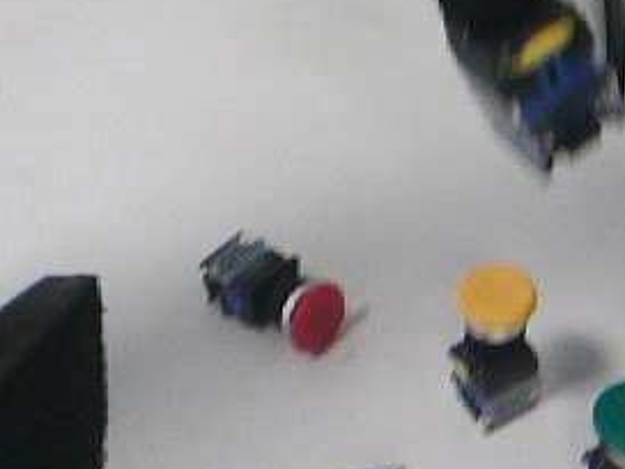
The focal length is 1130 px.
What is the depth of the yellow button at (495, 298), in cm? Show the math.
True span ≈ 3.6 cm
Edge pixels: (458, 298), (536, 298)
Span in pixels = 536 − 458 = 78 px
Distance = focal length × true span ÷ span in pixels = 1130 × 3.6 ÷ 78 = 52.2 cm
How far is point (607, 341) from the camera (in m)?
0.595
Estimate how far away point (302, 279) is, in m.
0.610
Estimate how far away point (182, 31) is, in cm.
84.6
